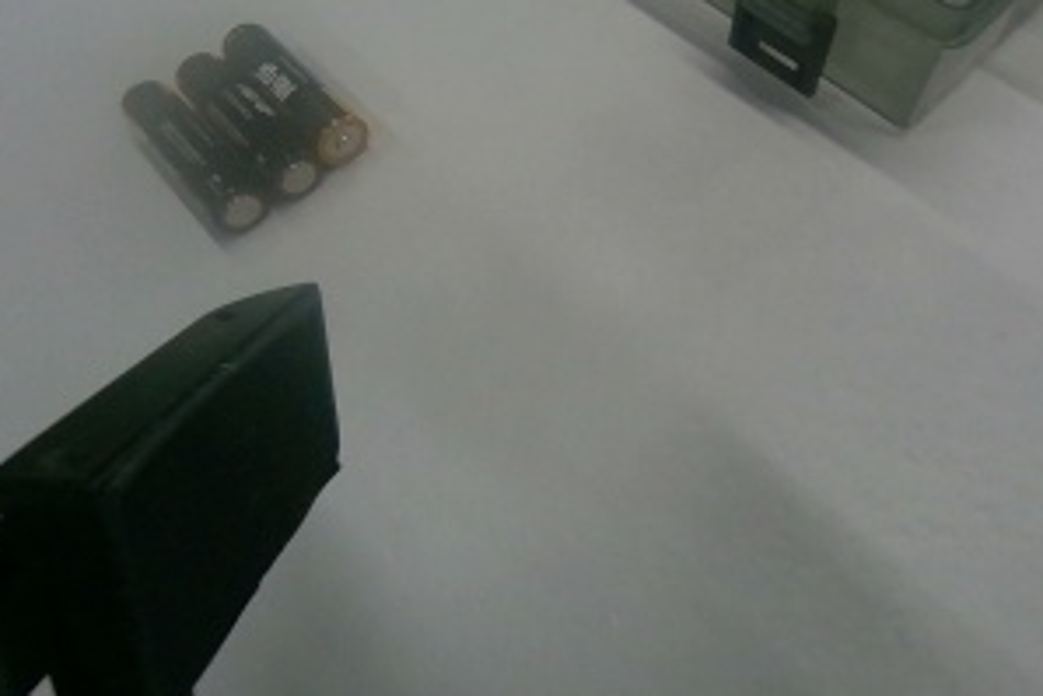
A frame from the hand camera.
The dark battery at pixel (218,92) width in centimetres? About 1.4 cm across.
Give me the depth of the dark battery at pixel (218,92). Use centimetres. The camera is 19.1 cm from the dark battery at pixel (218,92).
